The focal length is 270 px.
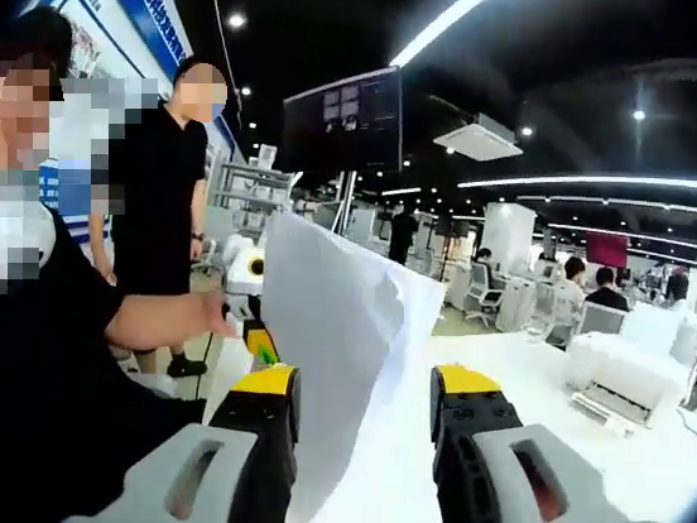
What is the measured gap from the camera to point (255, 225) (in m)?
4.626

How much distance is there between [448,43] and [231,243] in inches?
100.37

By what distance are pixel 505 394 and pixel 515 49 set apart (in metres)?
2.553

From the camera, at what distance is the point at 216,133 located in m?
3.581

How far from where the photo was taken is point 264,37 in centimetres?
197.7

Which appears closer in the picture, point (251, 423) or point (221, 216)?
point (251, 423)

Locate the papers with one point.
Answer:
(339, 322)

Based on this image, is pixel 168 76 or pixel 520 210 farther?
pixel 520 210

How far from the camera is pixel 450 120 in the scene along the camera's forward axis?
2958 millimetres

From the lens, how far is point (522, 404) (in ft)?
1.458

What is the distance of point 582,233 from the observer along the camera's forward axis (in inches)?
171.50

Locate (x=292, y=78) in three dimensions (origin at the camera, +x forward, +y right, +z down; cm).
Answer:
(283.0, -77.4, -236.4)

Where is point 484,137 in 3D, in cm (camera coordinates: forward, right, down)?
(261.8, 160.3, -147.5)

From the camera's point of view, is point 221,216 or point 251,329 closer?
point 251,329

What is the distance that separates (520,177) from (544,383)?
449.4 cm

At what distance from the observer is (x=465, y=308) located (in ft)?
12.345

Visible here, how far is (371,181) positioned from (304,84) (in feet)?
8.158

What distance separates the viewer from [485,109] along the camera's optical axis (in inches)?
98.21
